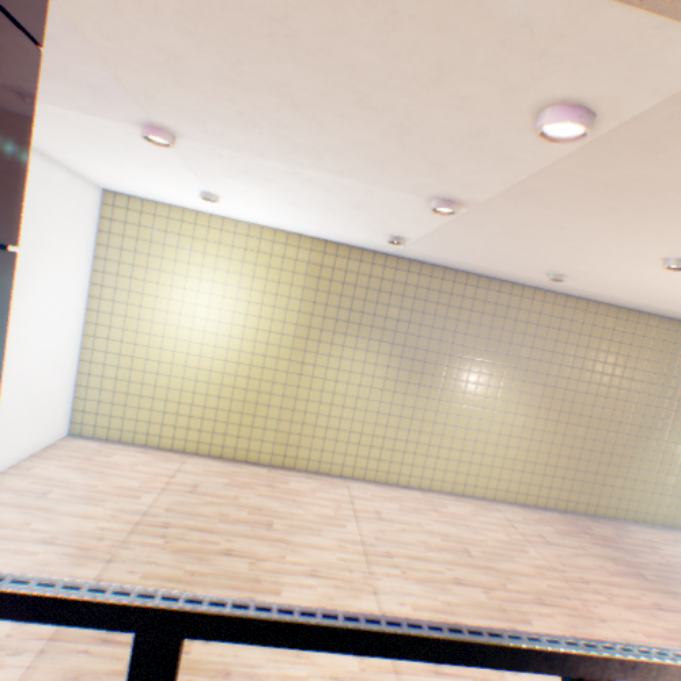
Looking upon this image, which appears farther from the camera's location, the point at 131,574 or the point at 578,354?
the point at 578,354

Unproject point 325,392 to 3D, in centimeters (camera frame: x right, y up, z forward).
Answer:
(-28, -101, 832)

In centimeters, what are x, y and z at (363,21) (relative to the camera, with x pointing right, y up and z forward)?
(10, 140, 198)

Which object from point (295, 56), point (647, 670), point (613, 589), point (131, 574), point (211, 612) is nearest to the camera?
point (211, 612)

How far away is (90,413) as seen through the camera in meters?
7.97

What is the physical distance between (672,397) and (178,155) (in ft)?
33.5

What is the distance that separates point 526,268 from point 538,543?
4.62 metres

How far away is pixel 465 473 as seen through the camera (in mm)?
8708

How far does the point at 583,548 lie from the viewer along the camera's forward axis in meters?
7.31

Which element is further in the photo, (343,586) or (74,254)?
(74,254)

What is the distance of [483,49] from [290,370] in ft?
22.0

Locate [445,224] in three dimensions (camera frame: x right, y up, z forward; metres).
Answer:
(1.25, 1.35, 5.20)

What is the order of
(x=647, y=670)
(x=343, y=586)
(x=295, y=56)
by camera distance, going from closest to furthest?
(x=647, y=670) → (x=295, y=56) → (x=343, y=586)

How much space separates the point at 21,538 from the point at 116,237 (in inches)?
197

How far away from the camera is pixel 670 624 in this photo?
548cm

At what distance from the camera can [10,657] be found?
3.34 metres

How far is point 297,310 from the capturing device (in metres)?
8.16

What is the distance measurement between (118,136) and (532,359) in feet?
25.4

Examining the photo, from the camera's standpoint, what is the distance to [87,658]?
136 inches

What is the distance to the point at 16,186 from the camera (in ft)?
4.17

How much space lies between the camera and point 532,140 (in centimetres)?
271

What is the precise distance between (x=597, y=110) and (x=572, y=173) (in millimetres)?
849

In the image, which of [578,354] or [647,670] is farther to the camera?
[578,354]
